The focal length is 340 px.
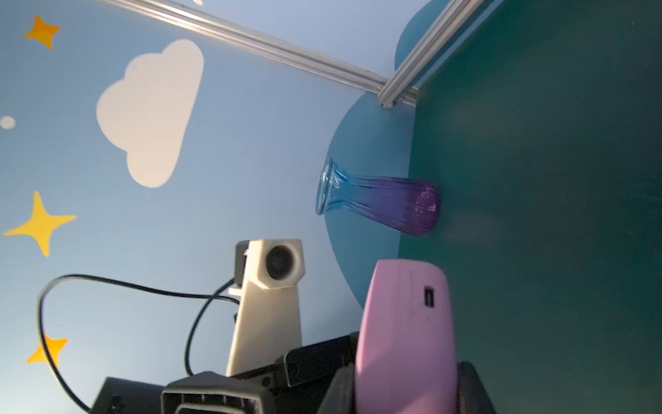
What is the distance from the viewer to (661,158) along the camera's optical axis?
24.7cm

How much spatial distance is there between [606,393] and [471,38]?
57.8 centimetres

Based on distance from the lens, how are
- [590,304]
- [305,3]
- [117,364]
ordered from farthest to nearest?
[117,364] > [305,3] > [590,304]

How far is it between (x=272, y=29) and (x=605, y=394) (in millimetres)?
819

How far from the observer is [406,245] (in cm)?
75.0

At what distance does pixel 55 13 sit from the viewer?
759 millimetres

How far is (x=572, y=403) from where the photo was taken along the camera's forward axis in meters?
0.298

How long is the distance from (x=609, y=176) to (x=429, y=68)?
0.576 metres

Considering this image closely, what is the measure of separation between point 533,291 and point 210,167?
669 millimetres

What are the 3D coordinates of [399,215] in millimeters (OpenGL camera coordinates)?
(134, -13, -633)

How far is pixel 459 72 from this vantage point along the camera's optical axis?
64.6 cm

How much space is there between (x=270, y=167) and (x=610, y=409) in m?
0.711

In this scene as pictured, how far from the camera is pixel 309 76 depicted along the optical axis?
2.785 feet

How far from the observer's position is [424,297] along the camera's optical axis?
0.097 meters

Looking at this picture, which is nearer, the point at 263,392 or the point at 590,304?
the point at 263,392

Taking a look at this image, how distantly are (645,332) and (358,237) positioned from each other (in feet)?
1.994

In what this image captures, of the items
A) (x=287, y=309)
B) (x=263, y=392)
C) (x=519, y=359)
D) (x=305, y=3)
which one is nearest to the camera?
(x=263, y=392)

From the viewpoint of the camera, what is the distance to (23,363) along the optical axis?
2.339ft

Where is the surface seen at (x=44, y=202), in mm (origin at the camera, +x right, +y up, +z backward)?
(-514, 9, -734)

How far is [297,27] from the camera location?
757 millimetres

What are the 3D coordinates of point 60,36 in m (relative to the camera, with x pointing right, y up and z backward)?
(-0.515, 0.309, -0.757)

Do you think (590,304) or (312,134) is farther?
(312,134)

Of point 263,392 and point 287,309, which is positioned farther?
point 287,309
